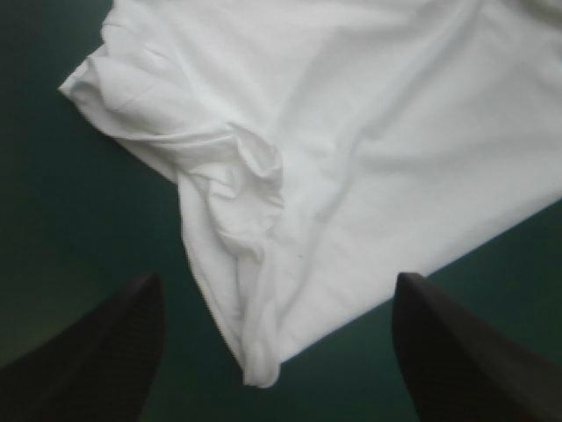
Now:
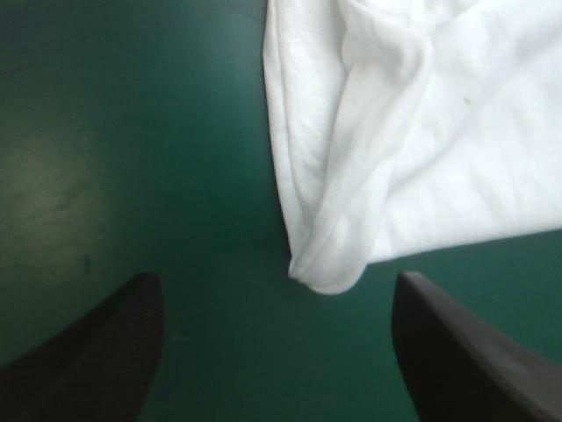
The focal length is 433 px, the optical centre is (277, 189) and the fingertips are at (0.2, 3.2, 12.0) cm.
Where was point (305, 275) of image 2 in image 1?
[251, 382]
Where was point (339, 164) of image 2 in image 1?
[245, 313]
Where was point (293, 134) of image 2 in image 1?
[219, 303]
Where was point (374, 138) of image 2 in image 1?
[255, 296]
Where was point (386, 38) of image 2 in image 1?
[244, 245]
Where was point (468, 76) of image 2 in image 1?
[295, 244]
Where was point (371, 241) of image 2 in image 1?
[275, 349]
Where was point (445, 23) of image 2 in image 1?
[274, 224]
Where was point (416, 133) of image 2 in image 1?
[281, 280]
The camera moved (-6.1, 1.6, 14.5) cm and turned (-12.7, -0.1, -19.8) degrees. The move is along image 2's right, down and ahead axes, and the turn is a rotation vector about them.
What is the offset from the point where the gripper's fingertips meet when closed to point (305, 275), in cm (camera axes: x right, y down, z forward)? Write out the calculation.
In image 1: (251, 382)
Lens distortion: small
Without the rotation = (251, 382) rotated by (12.7, 0.1, 19.8) degrees = (210, 259)
Shift in x = 210 - 305 = -95 px
Pixels from centre = 210 - 277 = -67 px
Depth = (focal length * move right - pixels from centre * move ahead) / shift = (433 * (-6.1) - (-67) * 14.5) / (-95) = (-2641.3 - (-971.5)) / (-95) = -1669.8 / (-95) = 17.6 cm
Right of the camera = (x - centre x) * depth / focal length = (305 - 277) * 17.6 / 433 = 1.1 cm
Down from the camera = (y - centre y) * depth / focal length = (275 - 189) * 17.6 / 433 = 3.5 cm
Offset = (right, down, depth) - fingertips = (1.1, 3.5, 17.6) - (0.2, 3.2, 12.0) = (0.9, 0.3, 5.6) cm
Would the fingertips close on that exact spot? no
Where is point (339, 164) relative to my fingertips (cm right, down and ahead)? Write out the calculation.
In image 1: (245, 313)
Lens distortion: small
Without the rotation = (245, 313) rotated by (12.7, 0.1, 19.8) degrees = (224, 198)
Shift in x = 224 - 339 = -115 px
Pixels from centre = 224 - 277 = -53 px
Depth = (focal length * move right - pixels from centre * move ahead) / shift = (433 * (-6.1) - (-53) * 14.5) / (-115) = (-2641.3 - (-768.5)) / (-115) = -1872.8 / (-115) = 16.3 cm
Right of the camera = (x - centre x) * depth / focal length = (339 - 277) * 16.3 / 433 = 2.3 cm
Down from the camera = (y - centre y) * depth / focal length = (164 - 189) * 16.3 / 433 = -0.9 cm
Offset = (right, down, depth) - fingertips = (2.3, -0.9, 16.3) - (0.2, 3.2, 12.0) = (2.1, -4.1, 4.3) cm
Would the fingertips close on that exact spot? no
